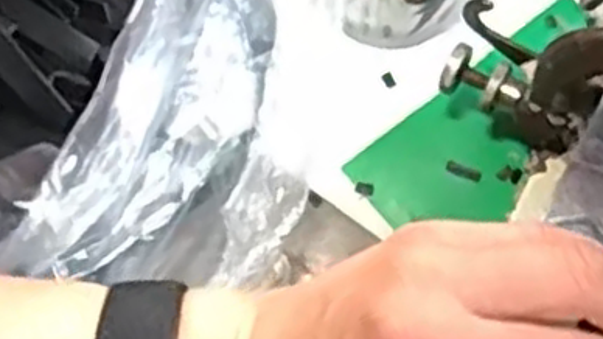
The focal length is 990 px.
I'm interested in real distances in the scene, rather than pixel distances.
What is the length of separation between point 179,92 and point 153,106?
23mm

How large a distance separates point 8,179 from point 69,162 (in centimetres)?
2.3

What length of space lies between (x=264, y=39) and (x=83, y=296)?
0.619ft

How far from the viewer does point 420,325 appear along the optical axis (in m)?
0.23

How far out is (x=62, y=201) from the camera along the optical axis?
384 millimetres

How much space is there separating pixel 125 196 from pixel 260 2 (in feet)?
0.38

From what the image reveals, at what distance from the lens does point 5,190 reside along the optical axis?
38.6 cm

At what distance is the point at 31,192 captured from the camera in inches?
15.25

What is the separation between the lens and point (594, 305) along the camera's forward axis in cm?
23.5

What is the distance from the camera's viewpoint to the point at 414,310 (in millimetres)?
232

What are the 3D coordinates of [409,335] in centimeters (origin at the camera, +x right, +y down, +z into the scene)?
(2.5, 3.8, 22.9)

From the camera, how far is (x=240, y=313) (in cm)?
27.9

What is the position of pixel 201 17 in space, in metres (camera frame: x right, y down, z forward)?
(-0.044, -0.066, 0.432)

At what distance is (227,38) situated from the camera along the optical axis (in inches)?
17.18

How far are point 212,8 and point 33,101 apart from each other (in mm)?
88

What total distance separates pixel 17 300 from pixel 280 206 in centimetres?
14.8

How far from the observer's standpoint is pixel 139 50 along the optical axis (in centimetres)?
40.6

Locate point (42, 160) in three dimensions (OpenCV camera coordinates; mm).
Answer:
(-101, -4, 396)
